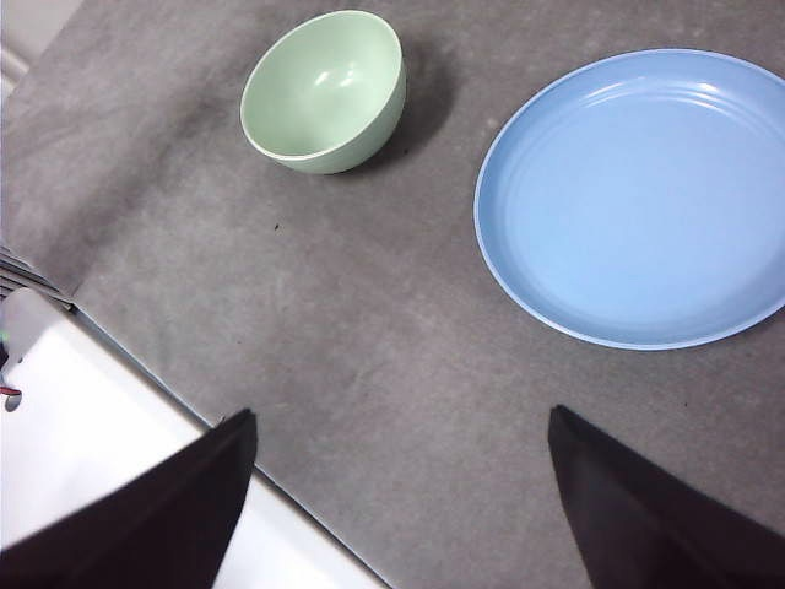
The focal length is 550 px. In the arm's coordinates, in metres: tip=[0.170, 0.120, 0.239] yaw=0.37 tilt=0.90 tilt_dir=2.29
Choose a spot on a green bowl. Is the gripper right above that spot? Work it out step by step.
Green bowl: at (325, 90)
Where the gripper would land: (557, 512)
Offset right in the picture ≈ -0.152 m
Offset up in the picture ≈ 0.337 m
Picture right, in the arm's axes = (cos(yaw), sin(yaw)) = (cos(0.37), sin(0.37)) = (0.932, 0.362)
Picture up, in the arm's axes = (-sin(yaw), cos(yaw)) = (-0.362, 0.932)
Move = offset right * picture right + offset up * picture up = -0.152 * (0.932, 0.362) + 0.337 * (-0.362, 0.932) = (-0.264, 0.259) m
New position = tip + move = (0.170, 0.120) + (-0.264, 0.259) = (-0.094, 0.379) m
Length of the move = sqrt((-0.264)^2 + 0.259^2) = 0.370 m
Lined up (within 0.02 m)? 0.370 >= 0.02, so no
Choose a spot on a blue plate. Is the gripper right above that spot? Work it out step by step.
Blue plate: at (638, 198)
Where the gripper would land: (557, 512)
Offset right in the picture ≈ 0.071 m
Offset up in the picture ≈ 0.184 m
Picture right, in the arm's axes = (cos(yaw), sin(yaw)) = (cos(0.37), sin(0.37)) = (0.932, 0.362)
Picture up, in the arm's axes = (-sin(yaw), cos(yaw)) = (-0.362, 0.932)
Move = offset right * picture right + offset up * picture up = 0.071 * (0.932, 0.362) + 0.184 * (-0.362, 0.932) = (0.000, 0.197) m
New position = tip + move = (0.170, 0.120) + (0.000, 0.197) = (0.170, 0.317) m
Length of the move = sqrt(0.000^2 + 0.197^2) = 0.197 m
Lined up (within 0.02 m)? 0.197 >= 0.02, so no
